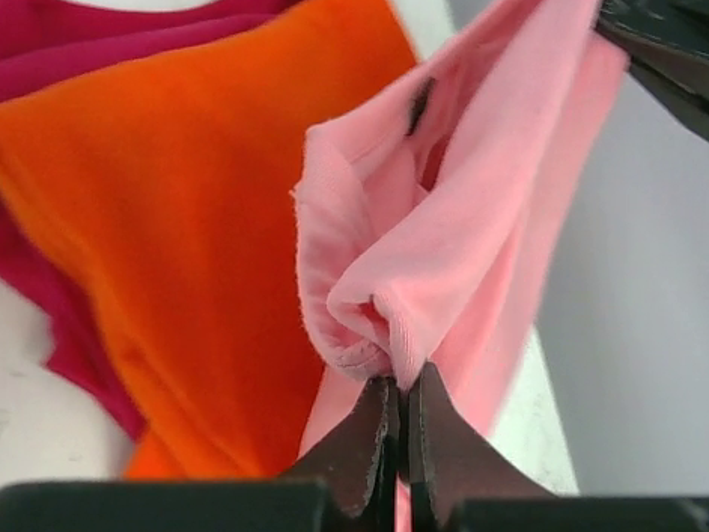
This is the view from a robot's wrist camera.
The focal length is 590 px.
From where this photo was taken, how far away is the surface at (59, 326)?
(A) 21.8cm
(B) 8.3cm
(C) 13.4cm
A
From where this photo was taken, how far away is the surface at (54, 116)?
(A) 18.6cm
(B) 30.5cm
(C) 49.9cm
A
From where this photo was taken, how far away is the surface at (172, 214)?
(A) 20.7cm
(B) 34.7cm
A
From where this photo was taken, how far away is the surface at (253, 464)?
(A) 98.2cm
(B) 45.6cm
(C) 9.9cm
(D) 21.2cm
D
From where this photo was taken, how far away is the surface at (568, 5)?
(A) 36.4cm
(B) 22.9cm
B
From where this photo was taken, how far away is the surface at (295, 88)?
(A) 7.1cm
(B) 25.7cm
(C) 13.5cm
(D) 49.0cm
B
